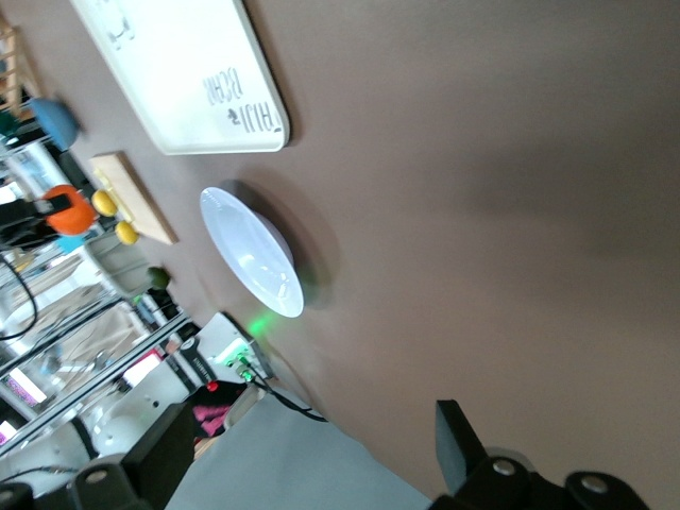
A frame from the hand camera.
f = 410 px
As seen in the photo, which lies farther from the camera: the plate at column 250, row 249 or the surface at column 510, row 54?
plate at column 250, row 249
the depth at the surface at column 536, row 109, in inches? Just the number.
8.8
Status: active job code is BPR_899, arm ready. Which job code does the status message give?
The job code is BPR_899.
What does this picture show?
It shows a robot's view of a brown table with a white dish, a white tray and assorted items, beside a white robot arm.
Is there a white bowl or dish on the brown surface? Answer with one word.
Yes
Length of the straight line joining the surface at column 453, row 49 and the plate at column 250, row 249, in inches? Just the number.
18.3
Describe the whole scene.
A brown tabletop fills most of the view, with a shallow white dish near the middle and a white rectangular tray with writing on it at the top. On the left are a blue bowl, a light wooden board, yellow and orange items, and a white robot arm with a green light. Dark gripper parts show along the bottom edge.
